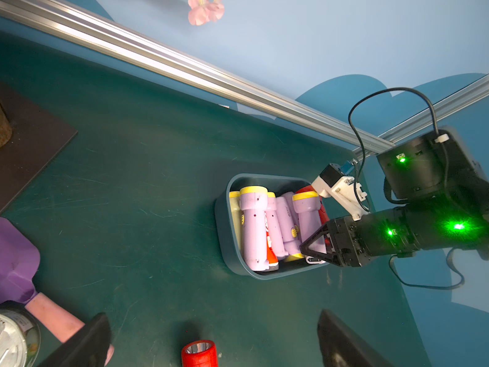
Input: Which half of the photo should I crop off to remove the pink handle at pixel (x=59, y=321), left or right?
Output: Left
Input: If this photo were printed across a two-page spread, which page would the pink handle be on, left or right?
Output: Left
